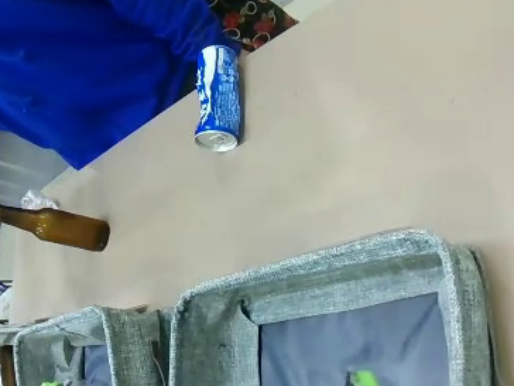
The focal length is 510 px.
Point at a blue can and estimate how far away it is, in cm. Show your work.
Pixel: (220, 96)
Edges: (219, 45), (219, 151)
Span in pixels = 151 - 45 = 106 px
Physical span ~ 13.4 cm
Depth = focal length * physical span / span in pixels = 510 * 13.4 / 106 = 64.5 cm
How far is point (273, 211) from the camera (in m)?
0.539
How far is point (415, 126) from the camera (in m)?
0.413
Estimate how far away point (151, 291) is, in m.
0.692
